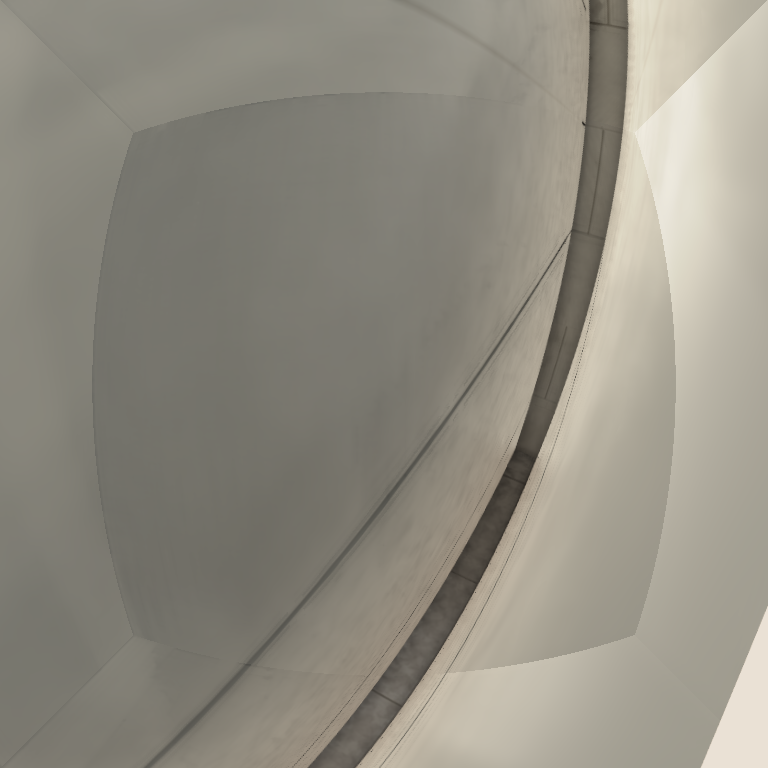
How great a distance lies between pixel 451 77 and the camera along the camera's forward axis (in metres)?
0.146

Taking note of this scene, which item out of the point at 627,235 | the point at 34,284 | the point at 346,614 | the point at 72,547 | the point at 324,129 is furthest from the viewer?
the point at 346,614

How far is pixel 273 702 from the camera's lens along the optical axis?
0.742 ft

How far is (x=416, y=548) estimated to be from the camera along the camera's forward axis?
44.2 cm

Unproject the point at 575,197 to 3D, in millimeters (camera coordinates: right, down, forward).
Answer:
(495, -482, 789)

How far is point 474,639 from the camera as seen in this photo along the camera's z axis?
137 millimetres

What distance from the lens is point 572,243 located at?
897 millimetres

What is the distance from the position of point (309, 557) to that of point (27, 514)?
0.159 m

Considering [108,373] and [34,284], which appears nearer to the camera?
[34,284]

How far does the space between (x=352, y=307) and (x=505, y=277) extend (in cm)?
26.1

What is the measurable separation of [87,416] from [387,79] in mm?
152

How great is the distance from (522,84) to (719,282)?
338mm

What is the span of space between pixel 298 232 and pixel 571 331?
1123mm

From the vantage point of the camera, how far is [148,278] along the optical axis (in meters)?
0.073

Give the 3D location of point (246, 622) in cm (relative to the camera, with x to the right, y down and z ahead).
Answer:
(-7.2, 12.4, 15.7)

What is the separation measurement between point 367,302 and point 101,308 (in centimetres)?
11.1

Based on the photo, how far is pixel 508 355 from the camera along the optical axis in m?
0.519

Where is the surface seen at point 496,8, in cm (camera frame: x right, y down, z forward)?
(7.7, -25.7, 15.2)

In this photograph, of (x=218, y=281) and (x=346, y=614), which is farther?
(x=346, y=614)

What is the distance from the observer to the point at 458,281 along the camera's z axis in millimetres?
245

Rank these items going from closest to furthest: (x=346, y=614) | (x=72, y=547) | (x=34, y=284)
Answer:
(x=34, y=284) < (x=72, y=547) < (x=346, y=614)

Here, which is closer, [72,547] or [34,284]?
[34,284]

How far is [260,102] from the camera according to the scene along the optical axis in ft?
0.251
